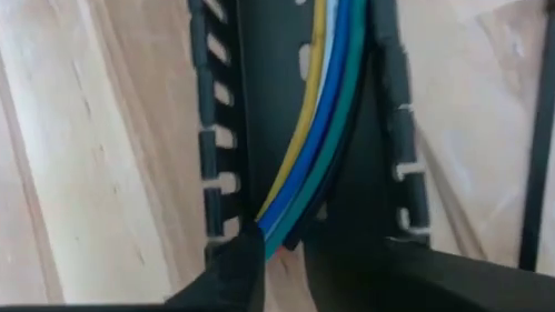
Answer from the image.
1. How far off is the surface at (151, 272) from whoever took this picture, in m? No need to be exact. Return JSON.
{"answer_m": 0.14}
2. Of the two, the surface at (476, 218) and the surface at (138, 134), which one is farther back? Return JSON.
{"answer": "surface at (138, 134)"}
3. What distance separates the surface at (17, 201) from the camera, in m? No need to be exact. Return JSON.
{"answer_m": 0.15}
4. Compute the norm of the vector from the surface at (237, 92) to the surface at (17, 201). Answer in m. No need to be exact. Return JSON.
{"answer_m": 0.11}
